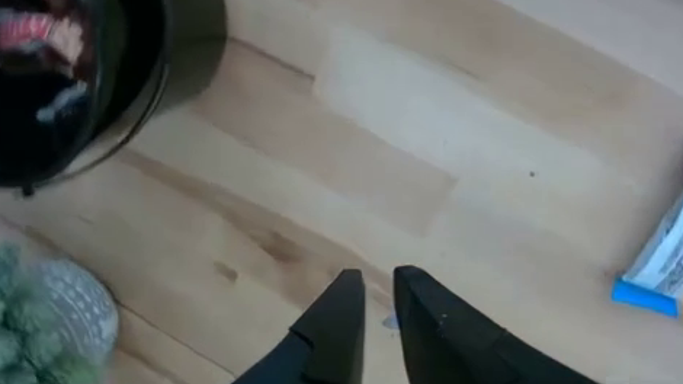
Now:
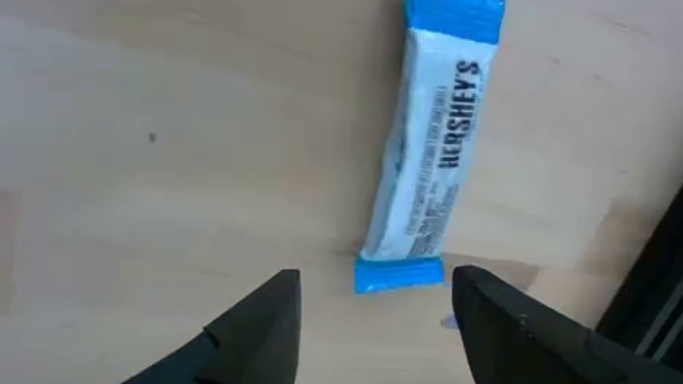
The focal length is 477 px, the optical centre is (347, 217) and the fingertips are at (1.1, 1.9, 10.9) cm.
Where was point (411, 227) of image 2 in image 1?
[663, 270]
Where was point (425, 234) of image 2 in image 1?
[671, 278]
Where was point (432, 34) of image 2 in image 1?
out of view
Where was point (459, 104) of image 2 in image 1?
out of view
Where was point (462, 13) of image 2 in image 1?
out of view
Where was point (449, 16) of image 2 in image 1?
out of view
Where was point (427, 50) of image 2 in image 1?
out of view
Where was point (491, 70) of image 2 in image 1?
out of view
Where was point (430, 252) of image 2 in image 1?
[671, 293]
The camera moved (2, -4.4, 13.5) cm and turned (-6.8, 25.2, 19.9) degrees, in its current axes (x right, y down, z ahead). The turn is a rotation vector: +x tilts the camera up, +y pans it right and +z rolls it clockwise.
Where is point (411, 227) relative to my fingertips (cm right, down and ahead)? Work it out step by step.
In image 1: (663, 270)
Lens distortion: small
Corrected for the turn = (663, 270) rotated by (6.8, -25.2, -19.9) degrees = (411, 149)
Disparity in y = 149 - 227 = -78 px
Pixels from centre = 149 - 217 = -68 px
Depth = (focal length * move down - pixels from centre * move ahead) / disparity = (477 * (-4.4) - (-68) * 13.5) / (-78) = (-2098.8 - (-918)) / (-78) = -1180.8 / (-78) = 15.1 cm
Right of the camera = (x - centre x) * depth / focal length = (411 - 347) * 15.1 / 477 = 2.0 cm
Down from the camera = (y - centre y) * depth / focal length = (227 - 217) * 15.1 / 477 = 0.3 cm
From the fingertips = (right, down, depth) - fingertips = (2.0, 0.3, 15.1) - (1.1, 1.9, 10.9) = (0.9, -1.6, 4.2) cm
Between the fingers? no
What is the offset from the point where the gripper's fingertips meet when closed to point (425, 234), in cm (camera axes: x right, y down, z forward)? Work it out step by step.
In image 1: (671, 278)
Lens distortion: small
Corrected for the turn = (671, 278) rotated by (6.8, -25.2, -19.9) degrees = (418, 153)
Disparity in y = 153 - 234 = -81 px
Pixels from centre = 153 - 217 = -64 px
Depth = (focal length * move down - pixels from centre * move ahead) / disparity = (477 * (-4.4) - (-64) * 13.5) / (-81) = (-2098.8 - (-864)) / (-81) = -1234.8 / (-81) = 15.2 cm
Right of the camera = (x - centre x) * depth / focal length = (425 - 347) * 15.2 / 477 = 2.5 cm
Down from the camera = (y - centre y) * depth / focal length = (234 - 217) * 15.2 / 477 = 0.5 cm
From the fingertips = (right, down, depth) - fingertips = (2.5, 0.5, 15.2) - (1.1, 1.9, 10.9) = (1.4, -1.4, 4.3) cm
Between the fingers? no
